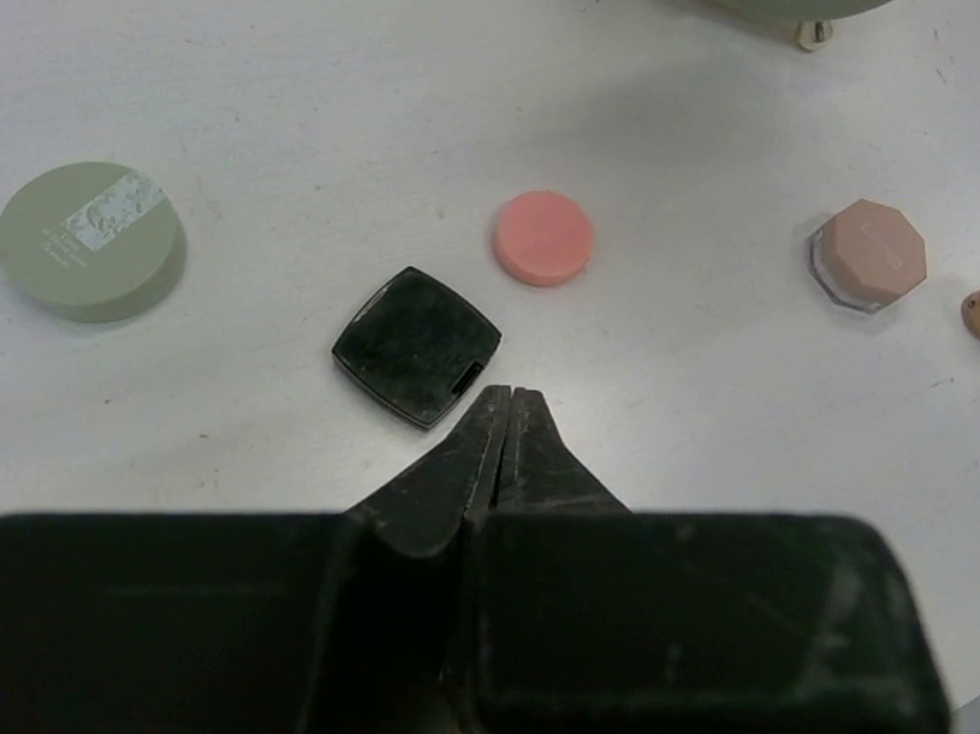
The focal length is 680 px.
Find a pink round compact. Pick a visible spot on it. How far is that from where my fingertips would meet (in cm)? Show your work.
Where the fingertips would meet: pixel (512, 404), depth ≈ 14.9 cm
Pink round compact: pixel (544, 234), depth ≈ 38.0 cm
Ahead = object depth - fingertip depth = 38.0 - 14.9 = 23.1 cm
Right of the fingertips ≈ 0.9 cm
Down from the fingertips ≈ -6.9 cm
Straight-line distance = sqrt(ahead^2 + right^2 + down^2) = sqrt(23.1^2 + 0.9^2 + (-6.9)^2) = 24.1 cm
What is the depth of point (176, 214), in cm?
35.5
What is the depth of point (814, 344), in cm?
41.2
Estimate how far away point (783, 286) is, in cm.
42.2
